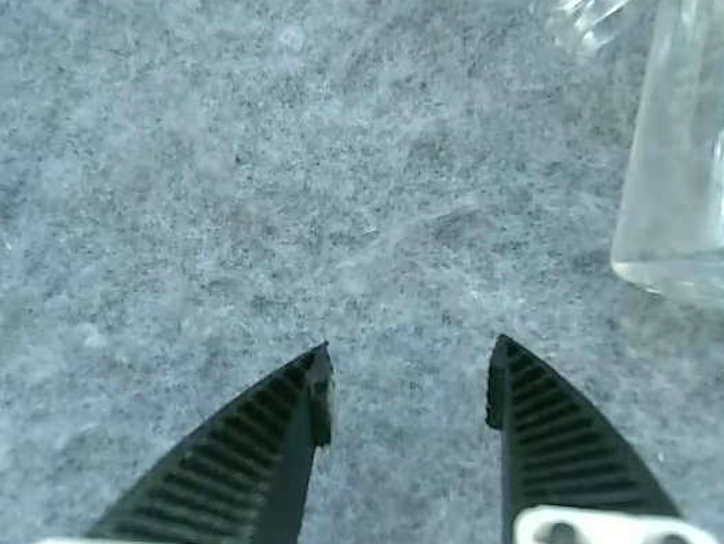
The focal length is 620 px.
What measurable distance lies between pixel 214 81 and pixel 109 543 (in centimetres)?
10.8

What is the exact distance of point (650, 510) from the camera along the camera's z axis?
0.081 metres

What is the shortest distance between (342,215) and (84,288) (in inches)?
2.57

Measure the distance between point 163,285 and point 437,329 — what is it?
65mm

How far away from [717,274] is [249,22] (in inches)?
4.67

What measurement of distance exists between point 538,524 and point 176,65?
12.9cm

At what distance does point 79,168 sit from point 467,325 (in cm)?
10.2

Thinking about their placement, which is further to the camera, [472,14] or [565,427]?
[472,14]

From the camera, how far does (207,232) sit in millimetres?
147

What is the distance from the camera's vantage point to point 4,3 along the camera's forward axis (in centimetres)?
16.2

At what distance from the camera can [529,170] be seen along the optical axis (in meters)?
0.135

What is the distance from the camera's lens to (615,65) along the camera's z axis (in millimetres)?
134

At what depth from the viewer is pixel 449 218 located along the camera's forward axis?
137 millimetres

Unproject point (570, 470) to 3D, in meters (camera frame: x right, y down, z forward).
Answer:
(0.030, 0.028, 0.090)

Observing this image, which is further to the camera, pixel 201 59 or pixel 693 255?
pixel 201 59

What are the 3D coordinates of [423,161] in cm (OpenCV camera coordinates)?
(1.4, -2.5, 13.9)

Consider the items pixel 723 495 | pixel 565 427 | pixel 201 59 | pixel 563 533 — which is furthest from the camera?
pixel 201 59

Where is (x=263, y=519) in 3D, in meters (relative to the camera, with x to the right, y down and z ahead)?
(-0.013, 0.034, 0.085)

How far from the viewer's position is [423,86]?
5.56 inches

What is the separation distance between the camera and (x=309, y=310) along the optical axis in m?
0.141

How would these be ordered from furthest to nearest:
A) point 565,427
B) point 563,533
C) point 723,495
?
point 723,495 → point 565,427 → point 563,533

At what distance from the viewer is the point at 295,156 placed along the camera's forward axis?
145 mm

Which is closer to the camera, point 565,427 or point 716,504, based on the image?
point 565,427
